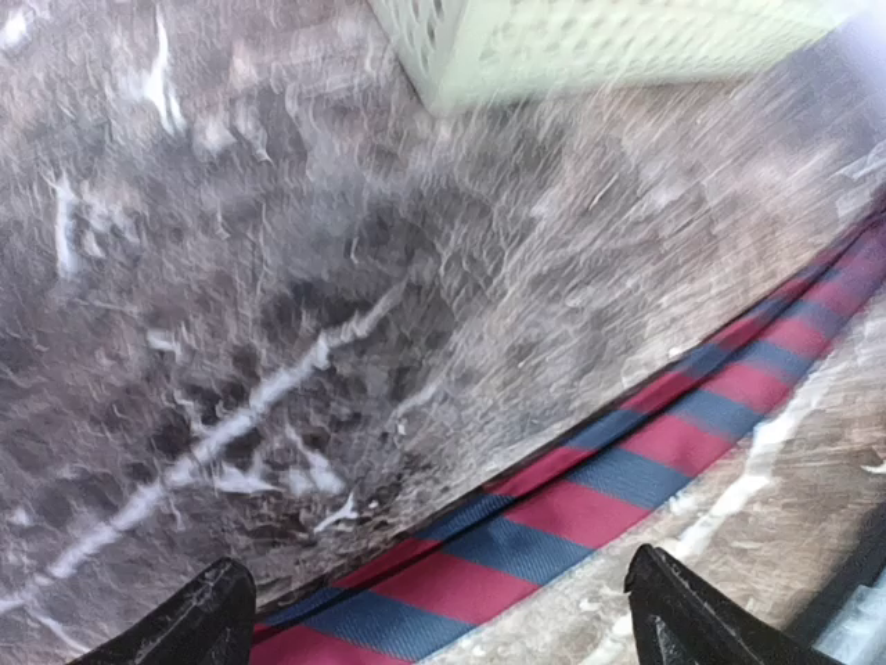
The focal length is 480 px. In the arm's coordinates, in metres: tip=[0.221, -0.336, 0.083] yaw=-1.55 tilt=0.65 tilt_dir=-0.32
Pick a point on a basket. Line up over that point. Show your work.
Basket: at (468, 51)
Going straight down, the gripper lands at: (394, 525)
Error right in the picture ~ 0.017 m
Error up in the picture ~ 0.159 m
Picture right, in the arm's axes = (cos(yaw), sin(yaw)) = (cos(-1.55), sin(-1.55)) = (0.021, -1.000)
Picture up, in the arm's axes = (-sin(yaw), cos(yaw)) = (1.000, 0.021)
Move = error right * picture right + error up * picture up = 0.017 * (0.021, -1.000) + 0.159 * (1.000, 0.021) = (0.159, -0.014) m
New position = tip + move = (0.221, -0.336) + (0.159, -0.014) = (0.380, -0.350) m
Length of the move = sqrt(0.159**2 + (-0.014)**2) = 0.160 m
Lined up already (within 0.02 m)? 0.160 >= 0.02, so no
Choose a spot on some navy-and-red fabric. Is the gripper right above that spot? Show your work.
Navy-and-red fabric: at (533, 525)
Going straight down, the gripper lands at: (394, 525)
Error right in the picture ~ 0.048 m
Error up in the picture ~ -0.002 m
Picture right, in the arm's axes = (cos(yaw), sin(yaw)) = (cos(-1.55), sin(-1.55)) = (0.021, -1.000)
Picture up, in the arm's axes = (-sin(yaw), cos(yaw)) = (1.000, 0.021)
Move = error right * picture right + error up * picture up = 0.048 * (0.021, -1.000) + (-0.002) * (1.000, 0.021) = (-0.001, -0.048) m
New position = tip + move = (0.221, -0.336) + (-0.001, -0.048) = (0.220, -0.384) m
Length of the move = sqrt((-0.001)**2 + (-0.048)**2) = 0.048 m
Lined up (within 0.02 m)? 0.048 >= 0.02, so no
